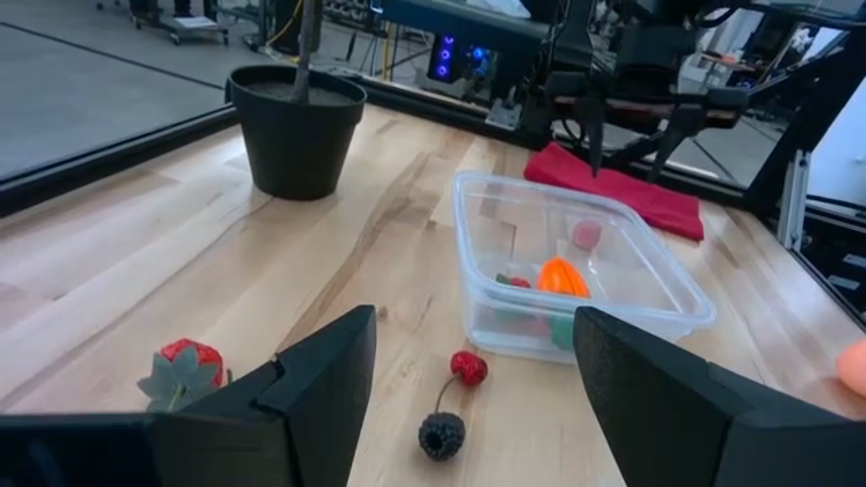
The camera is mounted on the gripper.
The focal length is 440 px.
1. I'm wondering whether the dark berry @ (443, 430) is less wide than 0.05 metres. Answer yes or no.
Yes.
2. Need the closer of the potted plant and the dark berry @ (443, 430) to the camera.
dark berry
3. Tell me how far into the scene the red cloth sits, measured from the camera. I need it in metres.
0.606
4. How far is it from the red cloth @ (666, 207) over to the potted plant @ (299, 106) in metres?
0.502
